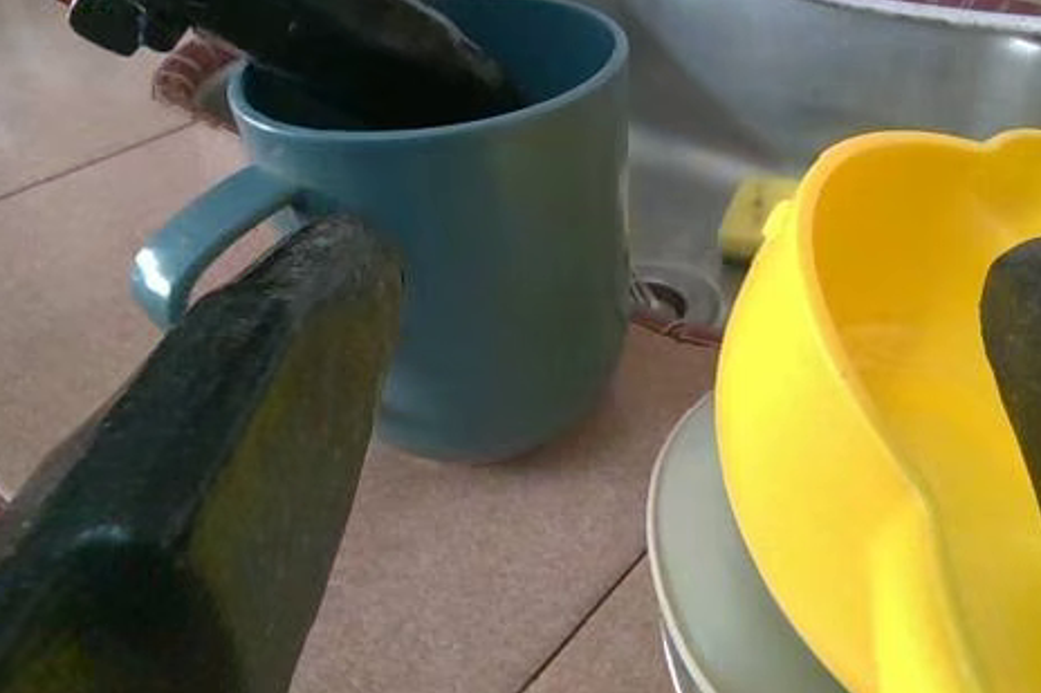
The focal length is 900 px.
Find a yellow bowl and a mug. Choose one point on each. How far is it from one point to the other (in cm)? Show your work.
Yellow bowl: pixel (880, 492), depth: about 9.7 cm
Mug: pixel (503, 207), depth: about 17.1 cm
Offset in the image plane: about 5.9 cm
Depth offset = 17.1 - 9.7 = 7.4 cm
Straight-line distance = sqrt(offset in the image plane^2 + depth offset^2) = sqrt(5.9^2 + 7.4^2) = 9.5 cm
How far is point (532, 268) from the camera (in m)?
0.181
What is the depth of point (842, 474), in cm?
10.3
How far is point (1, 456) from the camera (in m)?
0.227
